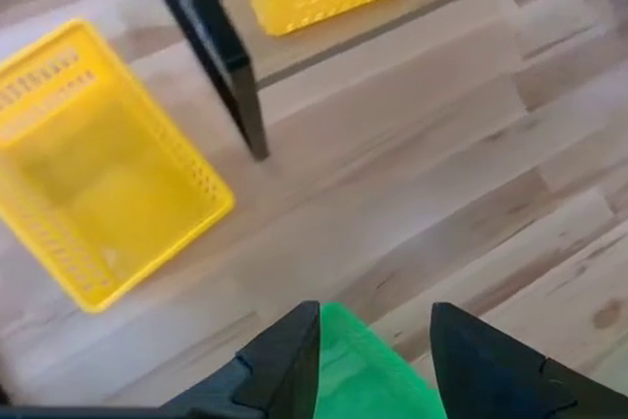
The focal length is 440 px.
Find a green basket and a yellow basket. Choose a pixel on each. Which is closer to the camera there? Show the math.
Green basket: at (374, 407), depth ≈ 35.1 cm
Yellow basket: at (77, 156), depth ≈ 31.8 cm
Comparison: 31.8 < 35.1
Closer to the camera: yellow basket
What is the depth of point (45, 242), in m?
0.282
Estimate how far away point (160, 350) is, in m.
0.321
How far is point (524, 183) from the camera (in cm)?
39.4
